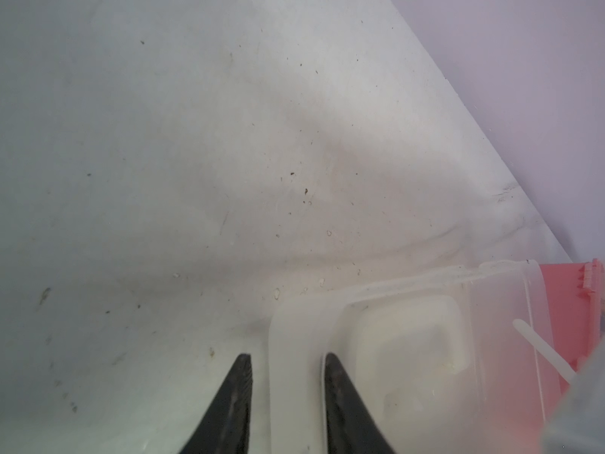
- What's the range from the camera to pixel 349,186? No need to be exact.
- 7 inches
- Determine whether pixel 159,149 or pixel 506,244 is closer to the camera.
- pixel 159,149
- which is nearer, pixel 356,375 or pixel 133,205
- pixel 133,205
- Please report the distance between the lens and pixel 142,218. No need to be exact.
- 4 inches
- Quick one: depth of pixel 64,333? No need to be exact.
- 3 inches
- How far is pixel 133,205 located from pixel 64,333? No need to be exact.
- 2 inches
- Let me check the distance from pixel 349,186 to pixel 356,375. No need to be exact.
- 5 inches
